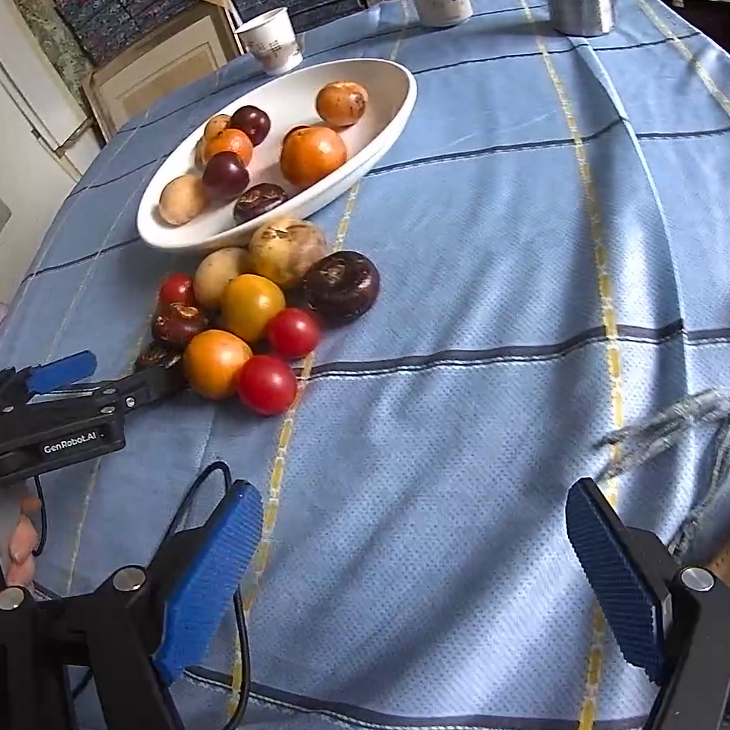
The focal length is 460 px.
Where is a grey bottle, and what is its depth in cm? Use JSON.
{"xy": [582, 5], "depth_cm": 33.5}
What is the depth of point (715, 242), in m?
0.21
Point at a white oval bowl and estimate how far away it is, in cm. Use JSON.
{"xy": [286, 97], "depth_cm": 39.7}
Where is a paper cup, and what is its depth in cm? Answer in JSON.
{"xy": [265, 36], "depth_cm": 45.4}
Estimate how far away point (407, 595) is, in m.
0.17
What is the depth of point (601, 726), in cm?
11.6
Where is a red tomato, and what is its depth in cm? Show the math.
Position in the image: (265, 377)
Edges: (267, 355), (267, 415)
Size in the image = 415 − 355 = 60 px
Physical size ≈ 2.9 cm
Depth = focal length × physical size ÷ size in the image = 460 × 2.9 ÷ 60 = 22.2 cm
